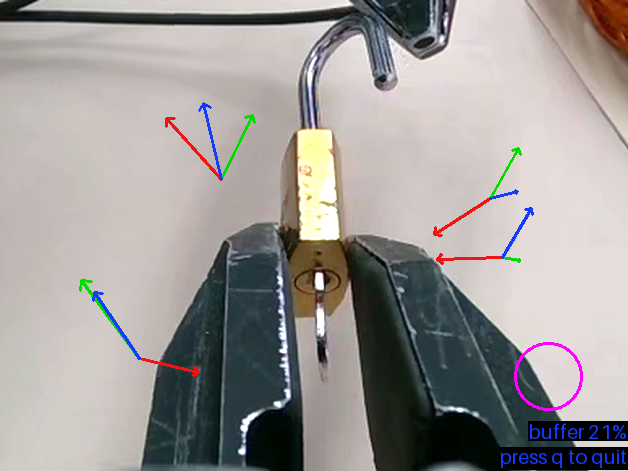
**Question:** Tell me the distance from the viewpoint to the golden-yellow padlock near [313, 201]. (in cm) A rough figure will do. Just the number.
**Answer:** 10

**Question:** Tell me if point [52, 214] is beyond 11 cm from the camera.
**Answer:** Yes.

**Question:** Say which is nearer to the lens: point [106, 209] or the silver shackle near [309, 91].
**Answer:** silver shackle near [309, 91]

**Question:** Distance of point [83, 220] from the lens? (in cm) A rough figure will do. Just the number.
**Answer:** 24

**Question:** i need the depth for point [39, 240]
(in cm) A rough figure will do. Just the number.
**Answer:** 23

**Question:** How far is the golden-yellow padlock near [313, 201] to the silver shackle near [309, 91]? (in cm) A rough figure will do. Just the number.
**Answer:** 4

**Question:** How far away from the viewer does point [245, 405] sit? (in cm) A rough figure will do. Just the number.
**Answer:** 6

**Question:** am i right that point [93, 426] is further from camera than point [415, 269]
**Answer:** Yes.

